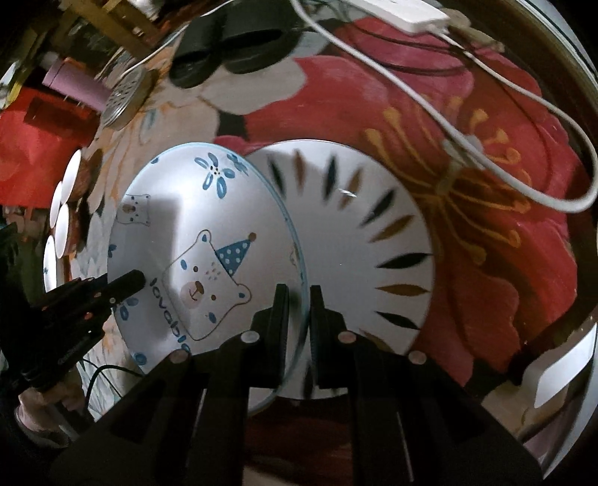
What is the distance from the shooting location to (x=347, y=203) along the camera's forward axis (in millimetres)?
171

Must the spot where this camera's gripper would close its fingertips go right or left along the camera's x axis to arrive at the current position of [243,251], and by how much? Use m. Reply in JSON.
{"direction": "left", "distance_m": 0.034}

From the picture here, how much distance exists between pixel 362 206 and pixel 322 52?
0.200m

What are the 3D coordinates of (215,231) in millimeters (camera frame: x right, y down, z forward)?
(-54, -5, 151)

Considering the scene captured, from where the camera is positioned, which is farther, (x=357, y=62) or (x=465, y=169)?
(x=357, y=62)

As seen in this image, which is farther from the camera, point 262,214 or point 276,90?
point 276,90

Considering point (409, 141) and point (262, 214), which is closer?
point (262, 214)

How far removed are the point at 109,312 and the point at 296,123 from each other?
23.1cm

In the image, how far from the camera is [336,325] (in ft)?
0.286

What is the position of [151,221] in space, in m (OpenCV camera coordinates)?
(-0.121, -0.015, 0.166)

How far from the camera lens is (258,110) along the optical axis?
0.216m

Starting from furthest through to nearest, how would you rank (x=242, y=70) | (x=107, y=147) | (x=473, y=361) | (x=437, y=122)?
1. (x=107, y=147)
2. (x=242, y=70)
3. (x=437, y=122)
4. (x=473, y=361)

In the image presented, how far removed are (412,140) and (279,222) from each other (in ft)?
0.465

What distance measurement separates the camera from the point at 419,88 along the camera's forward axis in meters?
0.170

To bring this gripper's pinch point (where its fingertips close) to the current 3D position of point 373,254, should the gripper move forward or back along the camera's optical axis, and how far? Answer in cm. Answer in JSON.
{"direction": "forward", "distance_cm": 3.3}

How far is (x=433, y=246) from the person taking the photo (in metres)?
0.157

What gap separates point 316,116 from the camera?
0.197 meters

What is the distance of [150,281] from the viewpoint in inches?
6.72

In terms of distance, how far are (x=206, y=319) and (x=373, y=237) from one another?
5.39 inches

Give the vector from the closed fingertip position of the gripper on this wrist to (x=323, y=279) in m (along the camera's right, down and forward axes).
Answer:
(0.021, -0.006, 0.043)

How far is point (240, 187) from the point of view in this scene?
0.454 feet

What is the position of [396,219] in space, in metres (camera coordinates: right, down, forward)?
(0.071, -0.014, 0.151)

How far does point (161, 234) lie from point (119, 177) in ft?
0.738

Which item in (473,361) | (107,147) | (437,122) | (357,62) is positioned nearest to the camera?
(473,361)

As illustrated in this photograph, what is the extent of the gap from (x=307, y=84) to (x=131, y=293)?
0.261 meters

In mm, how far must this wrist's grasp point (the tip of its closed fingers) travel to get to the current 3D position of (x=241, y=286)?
38

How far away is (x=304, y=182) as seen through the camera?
0.587 ft
